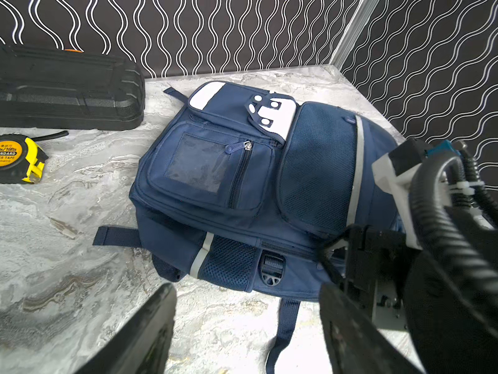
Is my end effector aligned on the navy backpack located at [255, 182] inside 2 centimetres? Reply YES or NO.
NO.
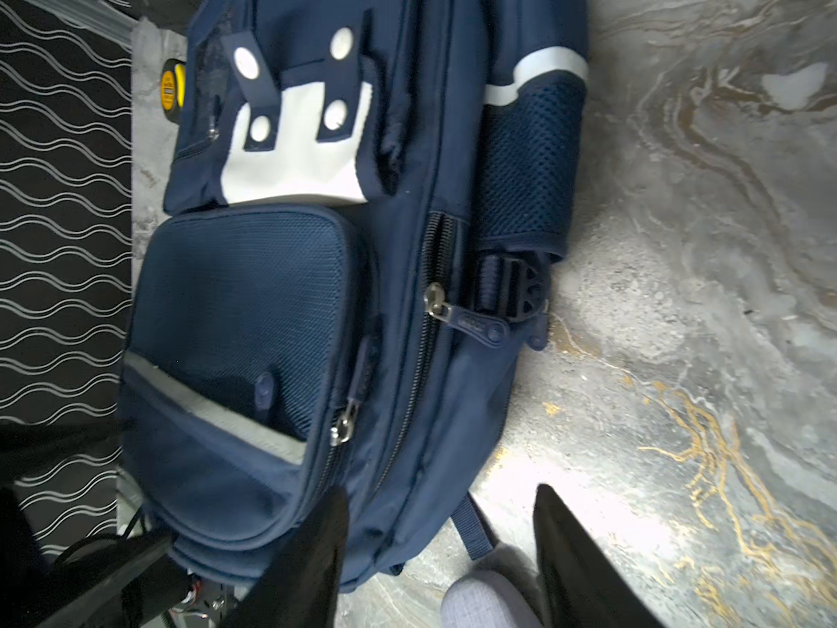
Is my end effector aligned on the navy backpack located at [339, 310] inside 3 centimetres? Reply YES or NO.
NO.
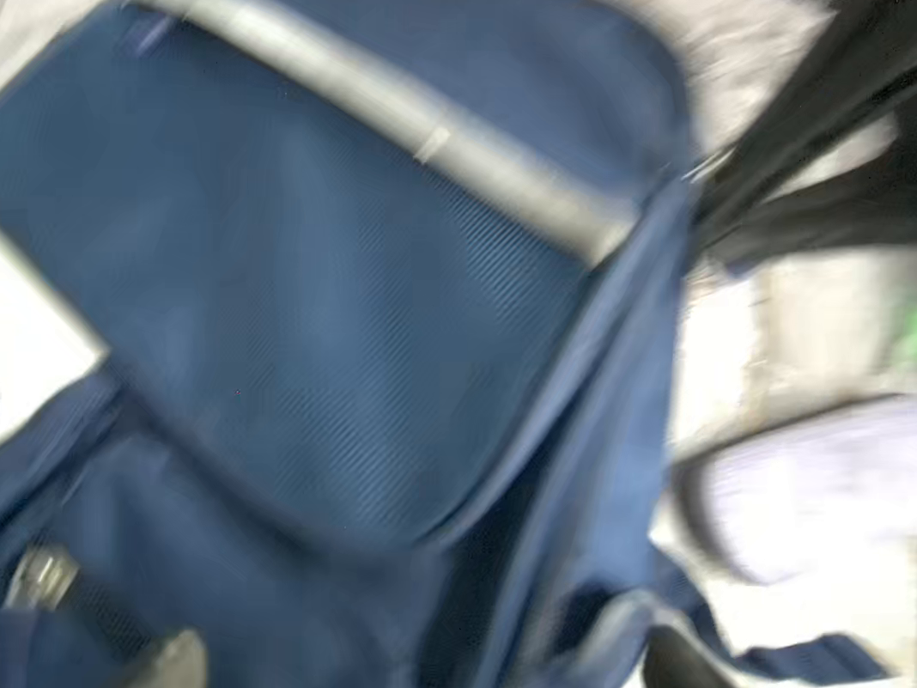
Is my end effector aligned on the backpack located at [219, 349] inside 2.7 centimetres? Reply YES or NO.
NO.
